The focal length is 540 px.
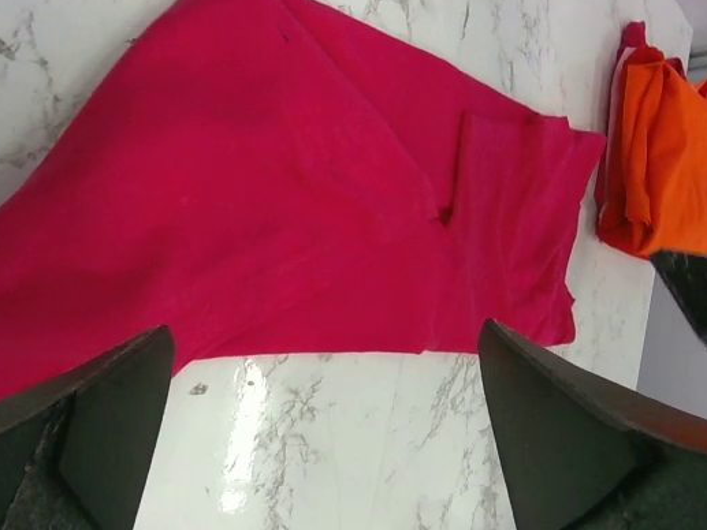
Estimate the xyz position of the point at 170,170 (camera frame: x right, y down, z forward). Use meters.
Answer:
(-0.091, -0.047, 0.262)

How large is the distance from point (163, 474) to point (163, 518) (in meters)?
0.025

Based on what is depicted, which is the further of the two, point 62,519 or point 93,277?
point 93,277

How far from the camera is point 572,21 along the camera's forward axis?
553 millimetres

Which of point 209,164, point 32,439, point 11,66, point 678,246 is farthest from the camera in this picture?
point 678,246

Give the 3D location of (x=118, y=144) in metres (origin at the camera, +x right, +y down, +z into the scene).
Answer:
(-0.108, -0.056, 0.241)

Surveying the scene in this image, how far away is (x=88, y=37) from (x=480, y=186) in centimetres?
30.6

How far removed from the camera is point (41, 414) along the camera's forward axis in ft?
0.267

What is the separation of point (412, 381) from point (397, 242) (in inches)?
4.62

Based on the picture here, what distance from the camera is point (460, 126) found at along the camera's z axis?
0.425 m

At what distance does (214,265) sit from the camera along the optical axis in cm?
28.8

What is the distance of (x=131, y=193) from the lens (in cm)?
24.7

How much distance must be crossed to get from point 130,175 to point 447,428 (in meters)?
0.338

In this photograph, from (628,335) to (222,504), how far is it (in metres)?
0.608

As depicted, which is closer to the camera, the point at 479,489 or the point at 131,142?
the point at 131,142

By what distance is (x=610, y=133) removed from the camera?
610mm

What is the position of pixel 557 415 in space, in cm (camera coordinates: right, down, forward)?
(3.7, 2.8, 10.0)

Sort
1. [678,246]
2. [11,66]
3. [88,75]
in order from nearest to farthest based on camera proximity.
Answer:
[11,66]
[88,75]
[678,246]

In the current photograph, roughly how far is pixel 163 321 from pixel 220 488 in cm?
11.5

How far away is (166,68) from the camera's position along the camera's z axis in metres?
0.256

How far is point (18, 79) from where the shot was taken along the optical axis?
224 mm

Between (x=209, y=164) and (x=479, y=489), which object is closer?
(x=209, y=164)

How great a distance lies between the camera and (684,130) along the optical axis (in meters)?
0.568
